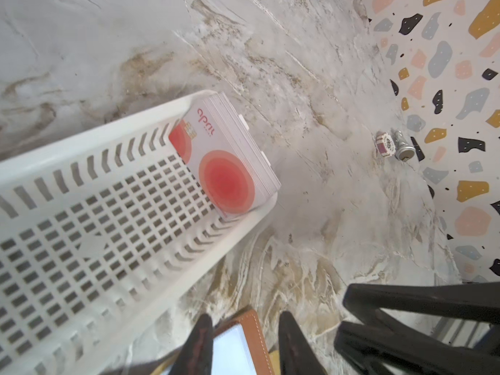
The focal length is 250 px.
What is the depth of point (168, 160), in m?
0.21
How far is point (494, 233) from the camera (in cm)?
47.9
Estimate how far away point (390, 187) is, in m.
0.40
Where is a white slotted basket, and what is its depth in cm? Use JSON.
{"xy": [54, 248], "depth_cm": 15.6}
